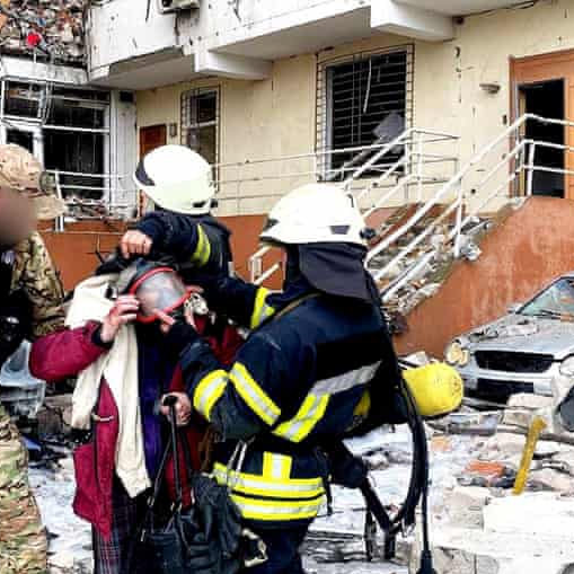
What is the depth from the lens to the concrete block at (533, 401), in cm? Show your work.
Edges: (507, 400), (554, 403)
Physical size parallel to the image plane ≈ 37.7 cm
Apparent size = √((554 − 507)² + (403 − 400)²) = 47 px
Focal length ≈ 900 px
Depth = focal length × physical size ÷ apparent size = 900 × 37.7 ÷ 47 = 721.9 cm
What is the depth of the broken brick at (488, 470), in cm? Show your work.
Edges: (465, 469), (504, 470)
Physical size parallel to the image plane ≈ 26.3 cm
Apparent size = √((504 − 465)² + (470 − 469)²) = 39 px
Depth = focal length × physical size ÷ apparent size = 900 × 26.3 ÷ 39 = 606.9 cm
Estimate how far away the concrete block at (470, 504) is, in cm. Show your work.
Edges: (444, 497), (492, 497)
Physical size parallel to the image plane ≈ 22.1 cm
Apparent size = 492 − 444 = 48 px
Depth = focal length × physical size ÷ apparent size = 900 × 22.1 ÷ 48 = 414.4 cm
